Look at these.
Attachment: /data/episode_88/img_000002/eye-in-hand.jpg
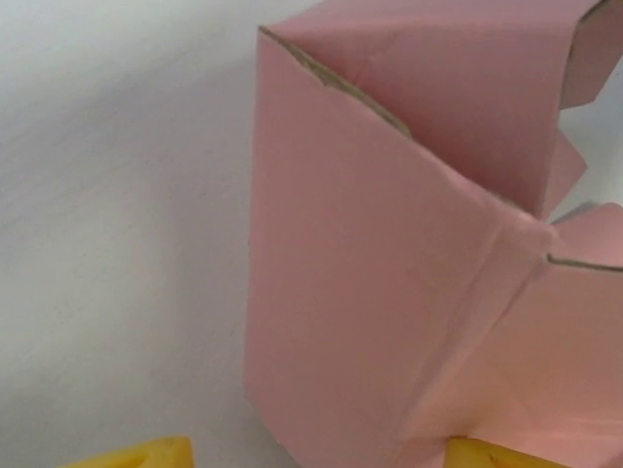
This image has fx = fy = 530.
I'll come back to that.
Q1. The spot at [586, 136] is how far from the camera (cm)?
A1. about 26.4 cm

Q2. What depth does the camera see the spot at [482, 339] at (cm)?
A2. about 6.8 cm

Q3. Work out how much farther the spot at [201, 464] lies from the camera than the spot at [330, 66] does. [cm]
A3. about 5.9 cm

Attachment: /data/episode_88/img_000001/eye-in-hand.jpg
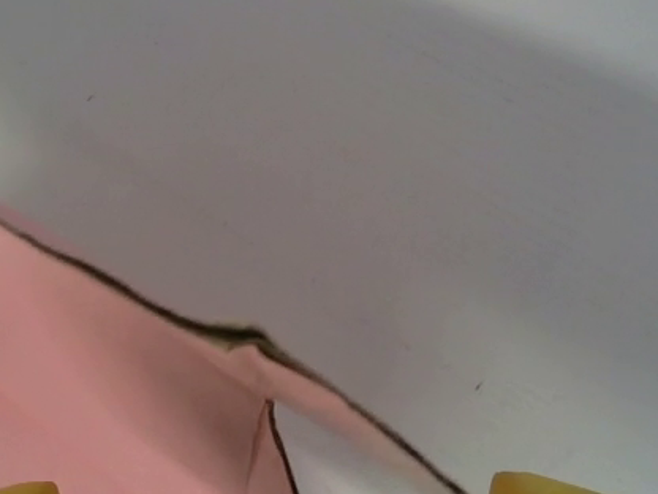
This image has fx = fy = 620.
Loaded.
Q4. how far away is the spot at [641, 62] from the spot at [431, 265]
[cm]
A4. about 10.3 cm

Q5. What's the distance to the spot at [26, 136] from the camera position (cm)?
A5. about 25.0 cm

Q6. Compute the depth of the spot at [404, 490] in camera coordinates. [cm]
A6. about 20.0 cm

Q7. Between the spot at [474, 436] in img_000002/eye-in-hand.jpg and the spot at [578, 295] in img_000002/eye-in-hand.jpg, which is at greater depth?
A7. the spot at [474, 436] in img_000002/eye-in-hand.jpg

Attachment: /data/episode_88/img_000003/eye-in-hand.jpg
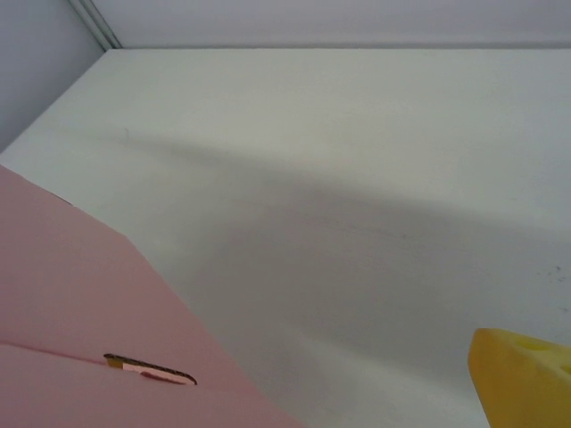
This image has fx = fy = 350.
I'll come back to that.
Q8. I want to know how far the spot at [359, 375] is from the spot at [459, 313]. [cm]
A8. about 8.5 cm

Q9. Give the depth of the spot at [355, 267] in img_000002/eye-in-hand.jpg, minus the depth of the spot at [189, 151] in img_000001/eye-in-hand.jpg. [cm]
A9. -15.9 cm

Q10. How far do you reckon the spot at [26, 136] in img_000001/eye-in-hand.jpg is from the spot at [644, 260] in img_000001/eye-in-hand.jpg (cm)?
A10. about 23.8 cm

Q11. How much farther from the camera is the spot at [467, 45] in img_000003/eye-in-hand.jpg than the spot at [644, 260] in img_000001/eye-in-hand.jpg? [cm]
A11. 20.3 cm

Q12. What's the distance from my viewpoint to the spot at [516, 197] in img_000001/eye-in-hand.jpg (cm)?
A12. about 22.1 cm

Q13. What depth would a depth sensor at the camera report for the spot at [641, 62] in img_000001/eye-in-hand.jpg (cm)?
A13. about 22.9 cm

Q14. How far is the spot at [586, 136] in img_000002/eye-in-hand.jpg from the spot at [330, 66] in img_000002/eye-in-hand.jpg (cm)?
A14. about 23.3 cm

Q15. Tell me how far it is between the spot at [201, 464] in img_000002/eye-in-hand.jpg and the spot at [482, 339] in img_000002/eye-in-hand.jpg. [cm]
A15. about 9.6 cm

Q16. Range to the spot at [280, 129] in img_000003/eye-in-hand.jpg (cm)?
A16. about 40.9 cm

